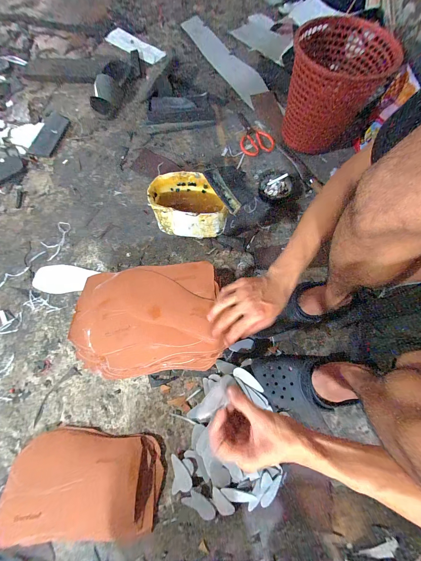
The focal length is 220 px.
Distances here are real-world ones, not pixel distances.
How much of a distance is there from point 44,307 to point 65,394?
0.229 metres

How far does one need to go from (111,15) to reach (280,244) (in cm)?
166.5

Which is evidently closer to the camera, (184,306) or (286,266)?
(286,266)

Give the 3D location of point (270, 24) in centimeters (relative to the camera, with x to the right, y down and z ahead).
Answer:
(24.7, -105.2, 92.1)

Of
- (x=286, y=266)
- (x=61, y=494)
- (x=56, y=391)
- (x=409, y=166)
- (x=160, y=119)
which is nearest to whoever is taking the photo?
(x=409, y=166)

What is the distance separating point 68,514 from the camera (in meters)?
0.438

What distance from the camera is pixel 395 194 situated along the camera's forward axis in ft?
0.603

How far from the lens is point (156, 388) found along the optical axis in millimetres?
540

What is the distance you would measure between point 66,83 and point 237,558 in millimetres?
1558

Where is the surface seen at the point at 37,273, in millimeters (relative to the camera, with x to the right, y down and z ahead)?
(-477, -21, 618)

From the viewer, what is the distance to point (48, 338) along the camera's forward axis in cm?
56.8

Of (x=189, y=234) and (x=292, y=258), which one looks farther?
(x=189, y=234)

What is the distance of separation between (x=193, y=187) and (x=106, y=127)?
0.483 meters

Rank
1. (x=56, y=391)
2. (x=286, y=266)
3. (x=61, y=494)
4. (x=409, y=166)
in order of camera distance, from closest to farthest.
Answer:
1. (x=409, y=166)
2. (x=286, y=266)
3. (x=61, y=494)
4. (x=56, y=391)

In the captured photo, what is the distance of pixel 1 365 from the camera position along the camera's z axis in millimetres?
545

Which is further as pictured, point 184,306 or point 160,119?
point 160,119

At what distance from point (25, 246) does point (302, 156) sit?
0.902 meters

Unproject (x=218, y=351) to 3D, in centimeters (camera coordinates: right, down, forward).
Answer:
(1.6, 14.1, 44.5)

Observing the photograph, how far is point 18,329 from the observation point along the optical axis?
1.877 feet

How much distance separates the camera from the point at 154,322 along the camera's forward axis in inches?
17.74

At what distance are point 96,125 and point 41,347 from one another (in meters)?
0.771

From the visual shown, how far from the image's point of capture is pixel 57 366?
1.810 ft

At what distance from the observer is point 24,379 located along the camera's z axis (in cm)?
54.0
